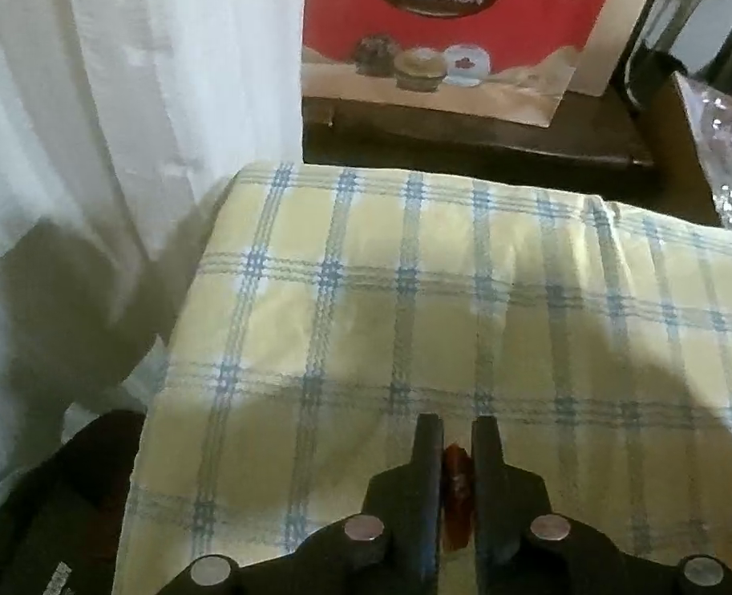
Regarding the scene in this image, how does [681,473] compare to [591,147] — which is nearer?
[681,473]

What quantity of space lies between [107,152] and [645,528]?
30.4 cm

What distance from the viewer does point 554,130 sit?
524 mm

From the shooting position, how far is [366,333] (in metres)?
0.174

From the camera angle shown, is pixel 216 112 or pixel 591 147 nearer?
pixel 216 112

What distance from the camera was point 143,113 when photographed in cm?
20.8

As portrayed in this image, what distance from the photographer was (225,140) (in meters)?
0.249

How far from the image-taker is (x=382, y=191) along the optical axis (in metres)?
0.209

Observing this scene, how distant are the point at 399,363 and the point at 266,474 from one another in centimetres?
5.8

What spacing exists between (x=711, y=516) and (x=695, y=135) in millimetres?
491

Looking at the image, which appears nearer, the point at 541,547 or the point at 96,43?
the point at 541,547

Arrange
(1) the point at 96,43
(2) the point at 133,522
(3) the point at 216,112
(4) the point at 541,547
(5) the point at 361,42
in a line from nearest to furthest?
1. (4) the point at 541,547
2. (2) the point at 133,522
3. (1) the point at 96,43
4. (3) the point at 216,112
5. (5) the point at 361,42

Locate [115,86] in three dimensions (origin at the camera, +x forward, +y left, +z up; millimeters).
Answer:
(194, 119, 95)

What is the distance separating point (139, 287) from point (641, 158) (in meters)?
0.550

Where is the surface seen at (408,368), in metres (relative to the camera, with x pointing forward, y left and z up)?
(0.168, -0.014, -0.024)

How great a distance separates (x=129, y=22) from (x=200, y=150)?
8.4 centimetres

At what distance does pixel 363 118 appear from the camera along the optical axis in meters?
0.504

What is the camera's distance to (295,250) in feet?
0.630

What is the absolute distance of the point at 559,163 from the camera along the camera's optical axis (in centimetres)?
51.0

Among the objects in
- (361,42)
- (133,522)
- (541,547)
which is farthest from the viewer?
(361,42)

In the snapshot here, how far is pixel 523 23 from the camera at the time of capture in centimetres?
41.1

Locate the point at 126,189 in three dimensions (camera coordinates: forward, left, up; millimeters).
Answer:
(261, 142, 62)

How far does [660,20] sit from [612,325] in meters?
0.934
